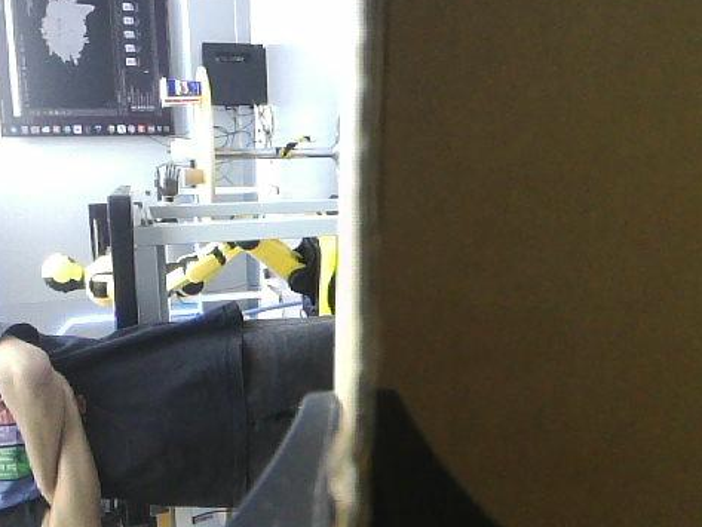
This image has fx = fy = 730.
[request] 7 m: is the surface at (302, 70) farther than that from the camera?
[reply] no
[request] What's the camera's distance to the surface at (128, 167)?
[reply] 4.66 m
[request] What depth would a depth sensor at the camera report for the surface at (241, 267)?
[reply] 4.81 m
[request] how far away is the surface at (184, 526) from the surface at (52, 199)
[reply] 3.37 m
[request] From this vantage point, how far off is the surface at (220, 501)?
[reply] 1.28 m
[request] the depth at the surface at (184, 526)?
[reply] 1.69 m
[request] Determine the distance from the surface at (220, 501) to the surface at (128, 167).
[reply] 3.73 m
